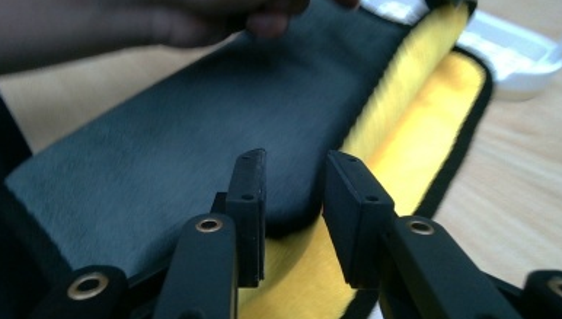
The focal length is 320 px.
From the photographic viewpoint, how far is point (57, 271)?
111 mm

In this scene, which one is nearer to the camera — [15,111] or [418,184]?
[418,184]

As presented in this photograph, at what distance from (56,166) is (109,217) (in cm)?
4.6

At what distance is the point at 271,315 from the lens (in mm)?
136

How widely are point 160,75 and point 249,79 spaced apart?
89mm

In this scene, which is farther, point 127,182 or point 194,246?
point 127,182

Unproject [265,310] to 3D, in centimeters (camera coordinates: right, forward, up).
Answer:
(-0.7, 13.7, -6.6)

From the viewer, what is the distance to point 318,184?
14.7cm

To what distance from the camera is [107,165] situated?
0.159 m

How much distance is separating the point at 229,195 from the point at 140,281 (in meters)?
0.027

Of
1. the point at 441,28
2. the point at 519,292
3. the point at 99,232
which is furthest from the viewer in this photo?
the point at 441,28

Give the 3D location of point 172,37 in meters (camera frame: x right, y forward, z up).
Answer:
(-0.057, 0.165, 0.064)

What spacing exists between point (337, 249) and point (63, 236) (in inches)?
4.71

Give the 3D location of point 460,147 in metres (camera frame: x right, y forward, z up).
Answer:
(0.117, 0.210, 0.008)

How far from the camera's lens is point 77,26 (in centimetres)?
13.8

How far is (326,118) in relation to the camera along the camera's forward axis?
7.21 inches

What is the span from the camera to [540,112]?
238 mm

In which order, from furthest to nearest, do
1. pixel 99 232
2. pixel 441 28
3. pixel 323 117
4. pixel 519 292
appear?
pixel 441 28 > pixel 323 117 > pixel 99 232 > pixel 519 292

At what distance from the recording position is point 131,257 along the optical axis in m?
0.115

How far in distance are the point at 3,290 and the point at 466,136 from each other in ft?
0.885

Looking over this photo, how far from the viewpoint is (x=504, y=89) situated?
0.783ft

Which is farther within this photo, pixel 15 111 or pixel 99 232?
pixel 15 111
